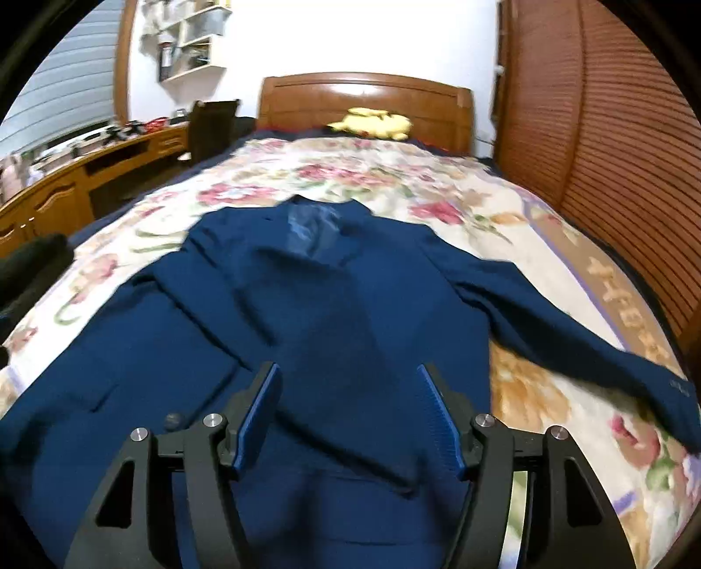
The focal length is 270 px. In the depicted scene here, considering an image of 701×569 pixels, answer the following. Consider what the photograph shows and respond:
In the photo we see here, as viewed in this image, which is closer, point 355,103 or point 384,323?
point 384,323

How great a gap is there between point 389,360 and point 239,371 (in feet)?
0.455

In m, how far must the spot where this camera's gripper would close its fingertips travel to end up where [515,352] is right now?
0.247

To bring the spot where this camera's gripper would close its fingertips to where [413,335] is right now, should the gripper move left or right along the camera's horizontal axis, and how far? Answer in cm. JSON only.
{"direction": "right", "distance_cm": 6.7}

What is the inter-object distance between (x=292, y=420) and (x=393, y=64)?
2.016 m

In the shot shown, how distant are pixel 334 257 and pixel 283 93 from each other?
5.723ft

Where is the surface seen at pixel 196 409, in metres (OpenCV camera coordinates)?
(-0.123, 0.095, 0.182)

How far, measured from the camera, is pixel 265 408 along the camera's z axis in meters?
0.084

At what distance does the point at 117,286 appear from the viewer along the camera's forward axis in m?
0.310

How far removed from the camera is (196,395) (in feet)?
0.636

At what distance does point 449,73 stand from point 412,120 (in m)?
0.488

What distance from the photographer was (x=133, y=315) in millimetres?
271

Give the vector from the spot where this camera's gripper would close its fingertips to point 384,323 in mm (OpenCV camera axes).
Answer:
(37, -3, 162)

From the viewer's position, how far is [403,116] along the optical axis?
4.916 feet

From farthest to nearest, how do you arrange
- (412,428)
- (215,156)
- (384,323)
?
(215,156)
(384,323)
(412,428)

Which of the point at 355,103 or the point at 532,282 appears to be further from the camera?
the point at 355,103

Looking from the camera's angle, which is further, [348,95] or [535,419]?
[348,95]

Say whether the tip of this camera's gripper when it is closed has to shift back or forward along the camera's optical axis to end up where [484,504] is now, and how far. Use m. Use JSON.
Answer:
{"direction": "back", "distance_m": 0.089}

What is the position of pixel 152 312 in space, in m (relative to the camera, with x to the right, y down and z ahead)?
(-0.247, 0.025, 0.280)

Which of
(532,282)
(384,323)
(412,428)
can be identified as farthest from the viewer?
(532,282)

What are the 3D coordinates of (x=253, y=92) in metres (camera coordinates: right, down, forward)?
(-0.682, -1.446, 1.490)

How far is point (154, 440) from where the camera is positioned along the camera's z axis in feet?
0.190

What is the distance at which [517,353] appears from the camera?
27.2cm

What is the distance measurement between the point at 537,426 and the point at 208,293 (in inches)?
15.48

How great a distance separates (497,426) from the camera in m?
0.065

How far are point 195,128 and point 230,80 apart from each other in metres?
0.860

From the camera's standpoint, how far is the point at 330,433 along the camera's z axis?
17.8 centimetres
